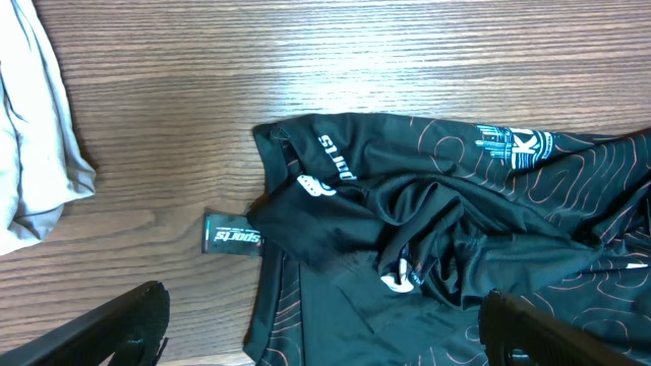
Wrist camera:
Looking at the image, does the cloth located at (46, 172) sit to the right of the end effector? nope
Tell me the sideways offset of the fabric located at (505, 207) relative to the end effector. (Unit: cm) 14.1 cm to the right
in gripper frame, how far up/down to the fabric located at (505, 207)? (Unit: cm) 5.8 cm down
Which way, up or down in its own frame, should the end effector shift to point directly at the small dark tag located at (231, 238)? down
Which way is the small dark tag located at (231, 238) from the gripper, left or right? left
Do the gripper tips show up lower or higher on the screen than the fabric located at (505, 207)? lower
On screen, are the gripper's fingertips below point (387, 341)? nope
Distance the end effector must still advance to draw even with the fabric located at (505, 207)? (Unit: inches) 6.0 in
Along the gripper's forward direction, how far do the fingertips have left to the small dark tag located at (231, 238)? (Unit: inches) 5.2 in
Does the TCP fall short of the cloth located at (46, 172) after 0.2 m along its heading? nope
